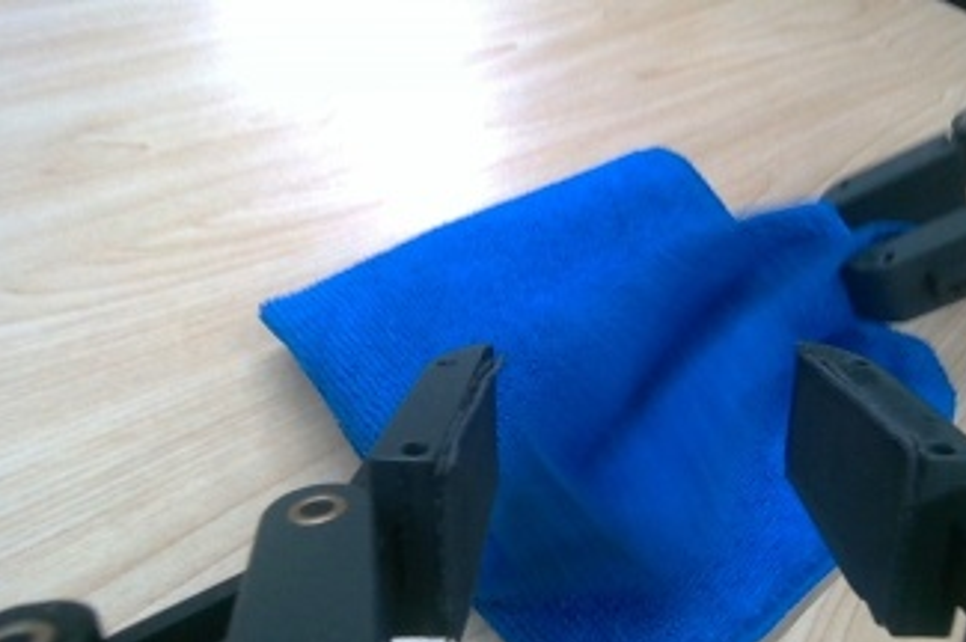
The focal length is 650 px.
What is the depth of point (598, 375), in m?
0.162
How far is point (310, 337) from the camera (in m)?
0.163
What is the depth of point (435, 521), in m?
0.072
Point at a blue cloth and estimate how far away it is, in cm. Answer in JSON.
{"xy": [625, 518], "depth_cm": 14.9}
